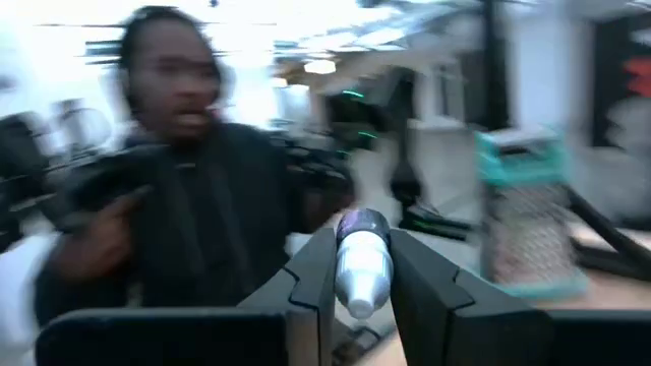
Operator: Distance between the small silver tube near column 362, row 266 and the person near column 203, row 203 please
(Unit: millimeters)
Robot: 545
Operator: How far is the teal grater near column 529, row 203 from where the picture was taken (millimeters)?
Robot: 488
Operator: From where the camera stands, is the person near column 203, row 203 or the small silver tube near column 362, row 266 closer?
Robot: small silver tube
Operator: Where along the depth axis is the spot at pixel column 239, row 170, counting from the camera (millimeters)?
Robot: 616
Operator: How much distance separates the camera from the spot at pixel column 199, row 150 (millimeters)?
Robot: 586
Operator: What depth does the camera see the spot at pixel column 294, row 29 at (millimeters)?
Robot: 4124
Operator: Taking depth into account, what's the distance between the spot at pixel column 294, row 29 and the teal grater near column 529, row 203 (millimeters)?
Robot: 4213
